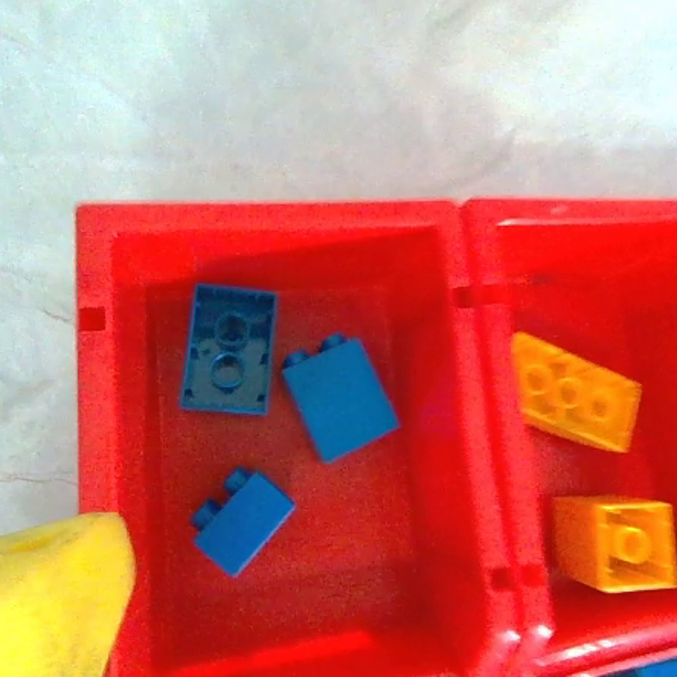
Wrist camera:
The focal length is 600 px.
- So if the red plastic bin @ (383, 583) were to go to where the blue brick @ (231, 331) is, what's that move in the camera's left/right, up/down and forward/back? [cm]
- left: 5.8 cm / up: 10.4 cm / back: 1.4 cm
- Relative position in the image: is the blue lego @ (339, 397) right or left of the blue brick @ (231, 331)?
- right
- For the blue lego @ (339, 397) to reach the red plastic bin @ (383, 583), which vertical direction in the image does it need to move?
- down
